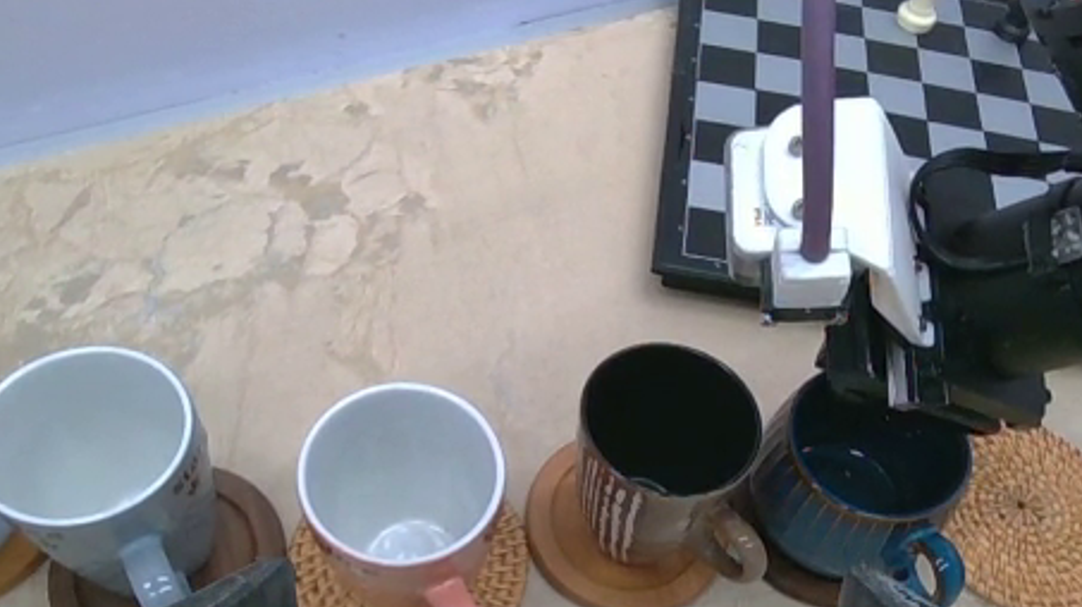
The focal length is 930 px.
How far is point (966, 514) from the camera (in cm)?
43.7
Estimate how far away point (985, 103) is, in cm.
57.9
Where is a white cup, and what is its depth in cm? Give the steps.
Pixel: (89, 445)
Opposite edges: (51, 558), (160, 365)
Apparent size = √((160 − 51)² + (558 − 365)²) = 222 px
True size ≈ 7.2 cm
Distance = focal length × true size / apparent size = 930 × 7.2 / 222 = 30.2 cm
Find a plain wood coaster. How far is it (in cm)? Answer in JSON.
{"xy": [615, 589], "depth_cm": 39.3}
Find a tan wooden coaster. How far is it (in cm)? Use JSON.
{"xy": [1040, 529], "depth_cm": 43.8}
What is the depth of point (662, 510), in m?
0.327
